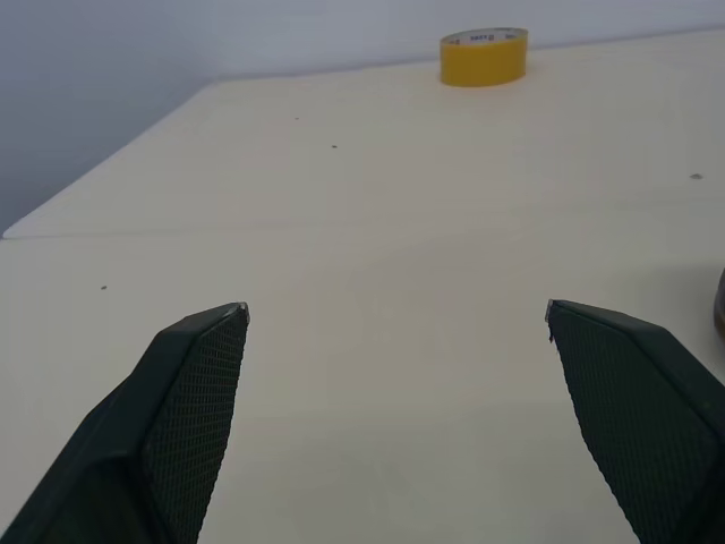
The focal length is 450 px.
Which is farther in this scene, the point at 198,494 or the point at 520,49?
the point at 520,49

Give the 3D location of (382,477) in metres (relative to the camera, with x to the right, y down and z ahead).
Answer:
(0.006, 0.056, 0.121)

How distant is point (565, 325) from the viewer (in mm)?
93

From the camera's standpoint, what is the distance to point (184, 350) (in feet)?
0.233

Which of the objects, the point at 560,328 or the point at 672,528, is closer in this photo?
the point at 672,528

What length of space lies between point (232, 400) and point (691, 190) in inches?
10.15

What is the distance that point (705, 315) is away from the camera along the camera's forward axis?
16.1 cm

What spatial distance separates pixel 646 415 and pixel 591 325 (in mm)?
19

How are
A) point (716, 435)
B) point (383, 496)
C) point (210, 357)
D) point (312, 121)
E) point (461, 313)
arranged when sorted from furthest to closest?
point (312, 121) > point (461, 313) > point (383, 496) > point (210, 357) > point (716, 435)

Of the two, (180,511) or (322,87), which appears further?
(322,87)

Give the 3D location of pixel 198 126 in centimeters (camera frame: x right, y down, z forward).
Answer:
(-16.8, -15.3, 46.0)

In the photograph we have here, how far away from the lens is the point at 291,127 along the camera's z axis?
41.5 cm

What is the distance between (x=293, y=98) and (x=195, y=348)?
0.472 metres

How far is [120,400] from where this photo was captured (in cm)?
6.2

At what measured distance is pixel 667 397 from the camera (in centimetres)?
6.5

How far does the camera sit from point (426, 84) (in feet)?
1.549

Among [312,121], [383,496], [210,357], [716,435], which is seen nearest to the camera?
[716,435]

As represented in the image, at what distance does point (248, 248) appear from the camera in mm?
247

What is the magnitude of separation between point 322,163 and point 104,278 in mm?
168

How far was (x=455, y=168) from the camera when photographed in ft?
0.974

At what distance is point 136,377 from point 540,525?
83mm

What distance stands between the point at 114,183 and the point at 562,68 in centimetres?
44.5

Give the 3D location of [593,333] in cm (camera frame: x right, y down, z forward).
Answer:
(4.4, 1.1, 8.4)
